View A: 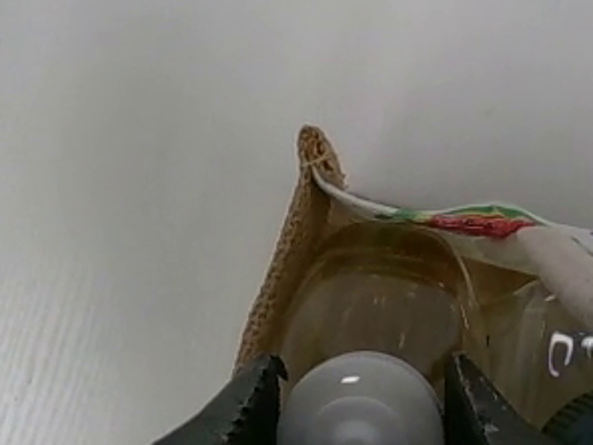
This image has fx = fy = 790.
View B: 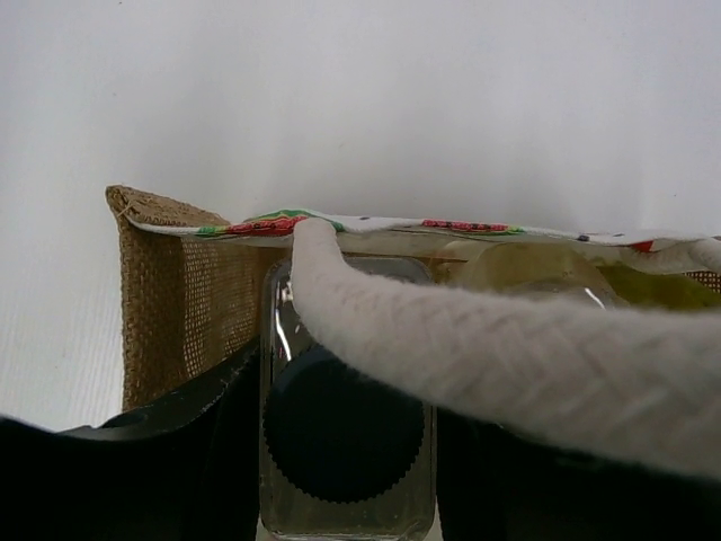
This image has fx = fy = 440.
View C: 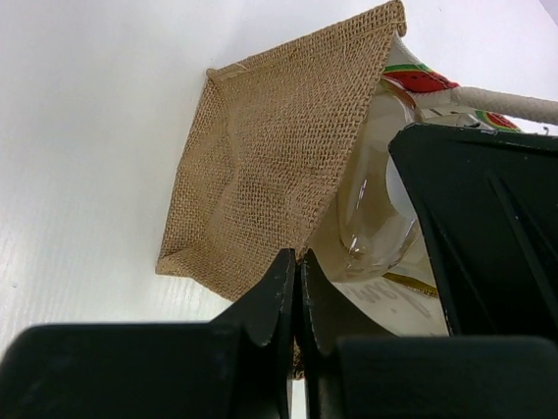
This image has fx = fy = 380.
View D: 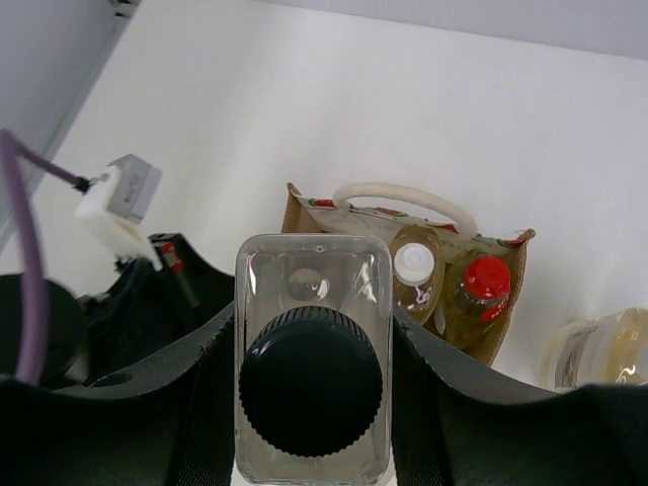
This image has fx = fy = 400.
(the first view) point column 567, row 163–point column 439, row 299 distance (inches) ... 6.8
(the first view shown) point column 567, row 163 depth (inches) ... 12.5
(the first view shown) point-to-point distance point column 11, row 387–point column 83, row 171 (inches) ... 3.7
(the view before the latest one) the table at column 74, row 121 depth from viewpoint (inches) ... 8.8
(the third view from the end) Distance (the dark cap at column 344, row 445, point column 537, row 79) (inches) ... 11.1
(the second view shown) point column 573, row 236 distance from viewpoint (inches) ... 4.9
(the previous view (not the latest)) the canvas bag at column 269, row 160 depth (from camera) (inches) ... 6.6
